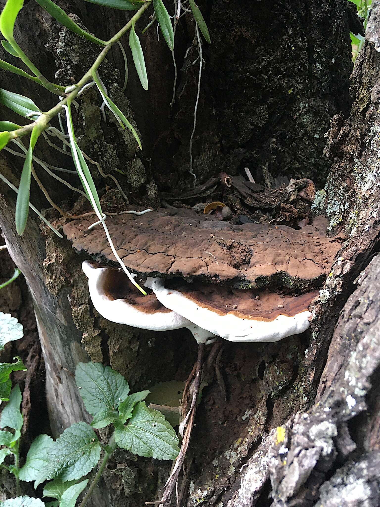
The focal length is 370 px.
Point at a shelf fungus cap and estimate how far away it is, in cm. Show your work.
Location: (238, 310)
Endpoints: (157, 298), (309, 322)
Size in pixels = √((309 − 157)² + (322 − 298)²) = 154 px
Actual size ≈ 11.7 cm
Distance = focal length × actual size / size in pixels = 370 × 11.7 / 154 = 28.1 cm
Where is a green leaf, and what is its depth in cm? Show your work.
Location: (82, 163)
Endpoints: (68, 102), (100, 215)
Size in pixels = √((100 − 68)² + (215 − 102)²) = 117 px
Actual size ≈ 8.5 cm
Distance = focal length × actual size / size in pixels = 370 × 8.5 / 117 = 26.9 cm
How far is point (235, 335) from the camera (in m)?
0.26
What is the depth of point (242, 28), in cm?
38.9
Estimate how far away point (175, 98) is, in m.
0.42
